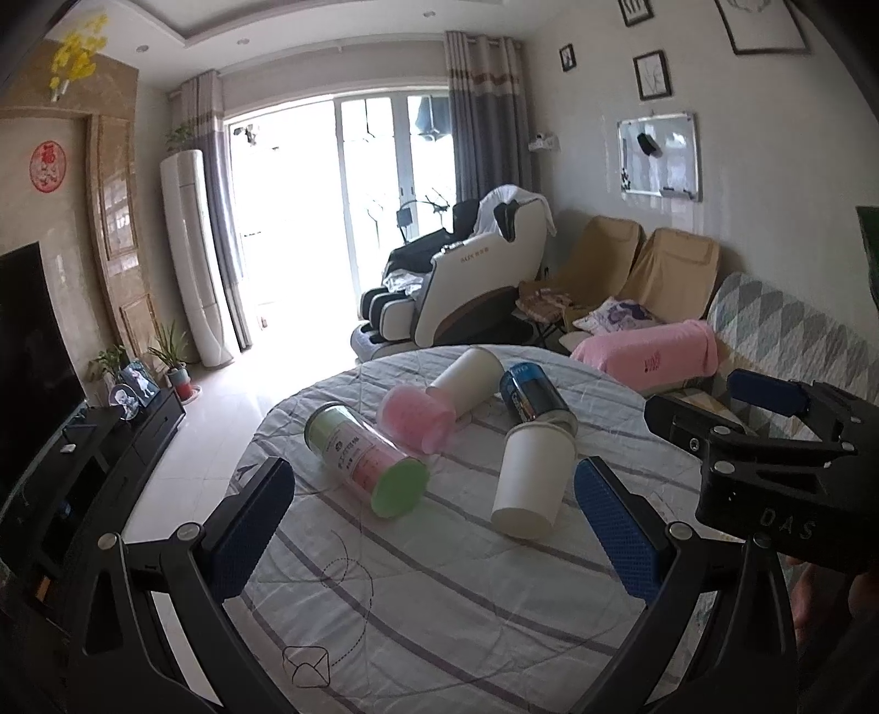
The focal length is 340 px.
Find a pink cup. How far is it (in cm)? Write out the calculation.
Pixel: (416, 420)
Edges: (382, 401), (449, 436)
Apparent span = sqrt((449 - 382)**2 + (436 - 401)**2) = 76 px
True span ~ 8.5 cm
Distance = focal length * true span / apparent span = 340 * 8.5 / 76 = 38.0 cm
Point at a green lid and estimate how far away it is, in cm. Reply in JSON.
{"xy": [398, 492], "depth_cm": 28.6}
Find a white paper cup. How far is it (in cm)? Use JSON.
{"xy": [541, 452], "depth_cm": 27.2}
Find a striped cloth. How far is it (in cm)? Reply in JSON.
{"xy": [426, 611], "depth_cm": 20.4}
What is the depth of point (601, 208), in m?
1.827
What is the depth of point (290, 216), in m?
2.696
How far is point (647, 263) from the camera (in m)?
1.409
